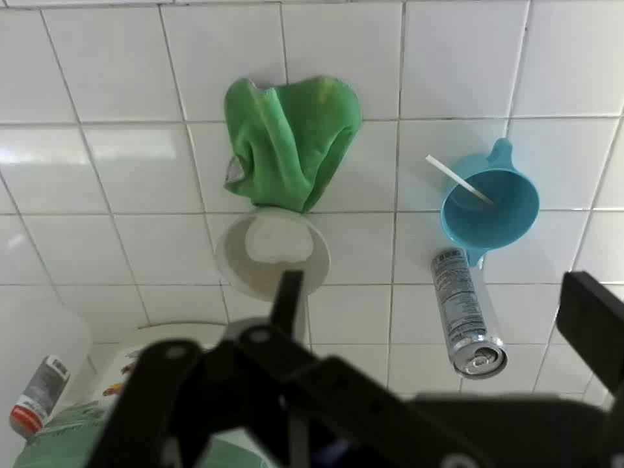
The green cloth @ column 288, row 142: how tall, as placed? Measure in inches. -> 1.3
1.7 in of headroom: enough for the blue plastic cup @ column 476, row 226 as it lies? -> no
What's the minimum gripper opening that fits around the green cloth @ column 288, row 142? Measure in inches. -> 4.8
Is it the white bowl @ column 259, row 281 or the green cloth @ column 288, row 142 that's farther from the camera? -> white bowl
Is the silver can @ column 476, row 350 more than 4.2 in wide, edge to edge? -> no
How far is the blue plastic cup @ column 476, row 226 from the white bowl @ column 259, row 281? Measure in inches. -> 10.2
